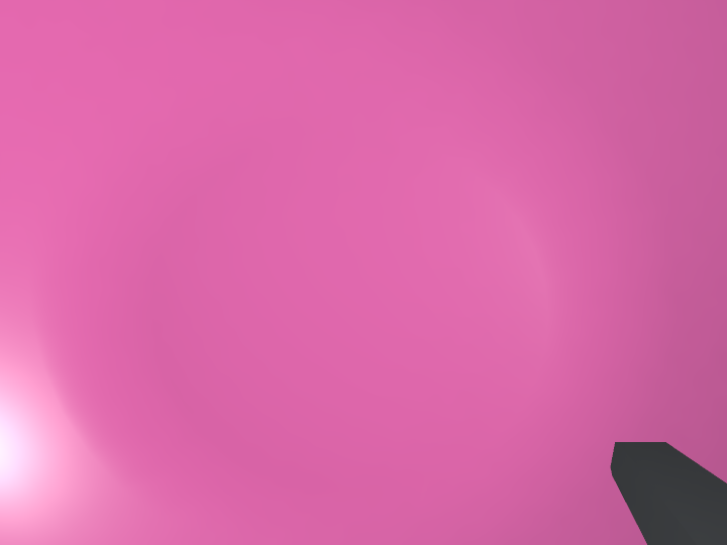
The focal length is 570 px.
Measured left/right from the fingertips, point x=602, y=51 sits 4 cm to the right.
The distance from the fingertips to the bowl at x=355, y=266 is 3 cm.
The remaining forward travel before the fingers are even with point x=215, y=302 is 2 cm.
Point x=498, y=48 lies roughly 7 cm from the fingertips.
